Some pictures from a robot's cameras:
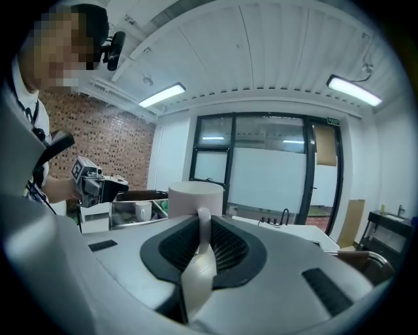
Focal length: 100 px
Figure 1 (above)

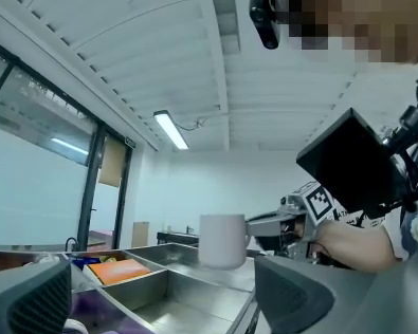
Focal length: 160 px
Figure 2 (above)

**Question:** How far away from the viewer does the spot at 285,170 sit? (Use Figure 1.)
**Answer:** The range from the camera to the spot at 285,170 is 1.69m.

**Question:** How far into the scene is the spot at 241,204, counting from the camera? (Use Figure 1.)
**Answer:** From the look of it, the spot at 241,204 is 1.99m from the camera.

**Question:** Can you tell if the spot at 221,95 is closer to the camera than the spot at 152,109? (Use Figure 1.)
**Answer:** Yes

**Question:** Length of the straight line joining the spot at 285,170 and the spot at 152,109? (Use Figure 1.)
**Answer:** distance from the spot at 285,170 to the spot at 152,109 is roughly 3.49m

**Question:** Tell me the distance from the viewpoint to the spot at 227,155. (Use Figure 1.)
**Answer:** From where the picture was taken, the spot at 227,155 is about 2.15m away.

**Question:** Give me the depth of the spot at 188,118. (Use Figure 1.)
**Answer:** Relative to the camera, the spot at 188,118 sits at a depth of 2.27m.

